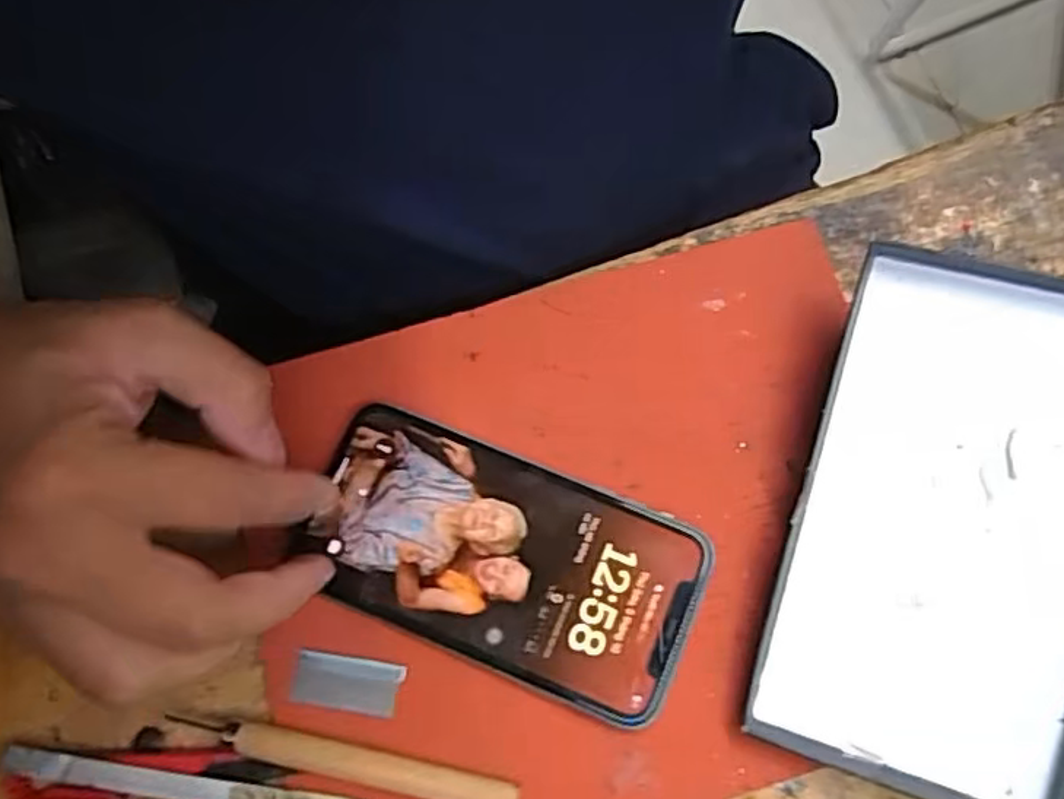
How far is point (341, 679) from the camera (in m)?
0.304
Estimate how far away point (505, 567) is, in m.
0.308
